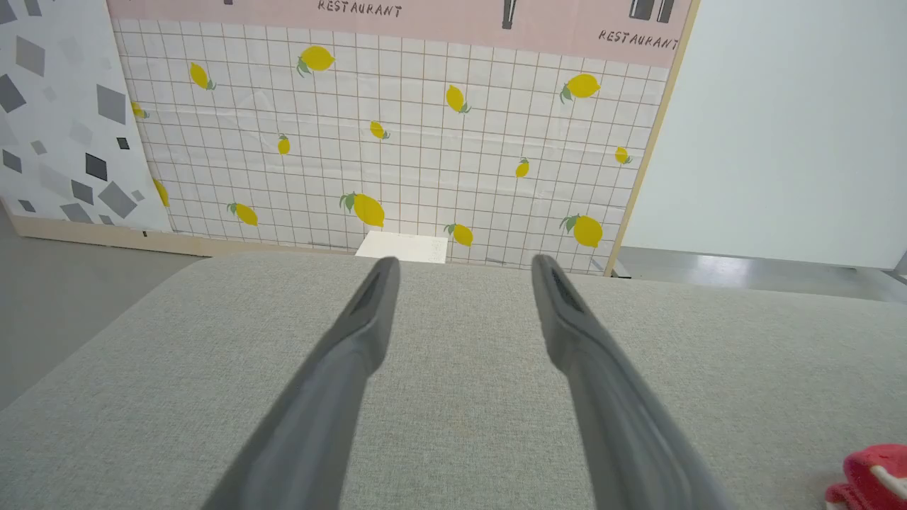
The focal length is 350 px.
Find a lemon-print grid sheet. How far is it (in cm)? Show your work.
Position in the image: (429, 160)
Endpoints: (139, 122), (637, 169)
Size in the image = sqrt((637 - 139)^2 + (169 - 122)^2) = 500 px
Real size: about 123.3 cm
Distance from the camera = focal length * real size / size in the image = 350 * 123.3 / 500 = 86.3 cm
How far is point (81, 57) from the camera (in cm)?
76.3
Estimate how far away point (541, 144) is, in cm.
82.9
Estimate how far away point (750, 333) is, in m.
0.352
